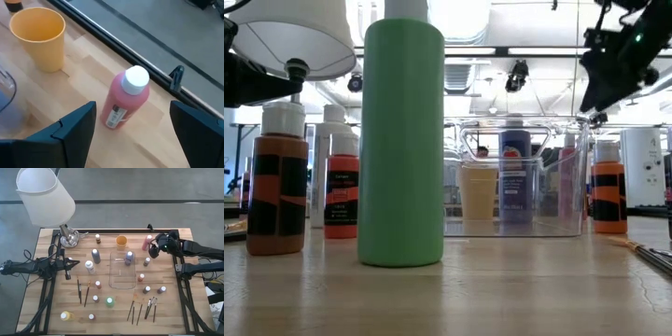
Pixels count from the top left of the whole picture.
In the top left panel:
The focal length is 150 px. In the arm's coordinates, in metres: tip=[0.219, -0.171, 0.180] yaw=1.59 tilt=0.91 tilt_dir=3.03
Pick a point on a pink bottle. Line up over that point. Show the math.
Pink bottle: pixel (125, 99)
Going straight down, the gripper lands at: (111, 147)
Gap right in the image ≈ 0.003 m
Gap up in the image ≈ 0.035 m
Image right, in the arm's axes = (cos(yaw), sin(yaw)) = (cos(1.59), sin(1.59)) = (-0.019, 1.000)
Image up, in the arm's axes = (-sin(yaw), cos(yaw)) = (-1.000, -0.019)
Move = gap right × image right + gap up × image up = 0.003 × (-0.019, 1.000) + 0.035 × (-1.000, -0.019) = (-0.035, 0.002) m
Target = tip + move = (0.219, -0.171) + (-0.035, 0.002) = (0.184, -0.169) m
Length of the move = √((-0.035)² + 0.002²) = 0.035 m
Lined up before the move (within 0.02 m)? 0.035 ≥ 0.02, so no
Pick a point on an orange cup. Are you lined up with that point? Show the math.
Orange cup: pixel (39, 37)
Going straight down, the gripper lands at: (111, 147)
Gap right in the image ≈ -0.154 m
Gap up in the image ≈ 0.186 m
Image right, in the arm's axes = (cos(yaw), sin(yaw)) = (cos(1.59), sin(1.59)) = (-0.019, 1.000)
Image up, in the arm's axes = (-sin(yaw), cos(yaw)) = (-1.000, -0.019)
Move = gap right × image right + gap up × image up = -0.154 × (-0.019, 1.000) + 0.186 × (-1.000, -0.019) = (-0.183, -0.158) m
Target = tip + move = (0.219, -0.171) + (-0.183, -0.158) = (0.036, -0.329) m
Length of the move = √((-0.183)² + (-0.158)²) = 0.242 m
Lined up (within 0.02 m)? 0.242 ≥ 0.02, so no
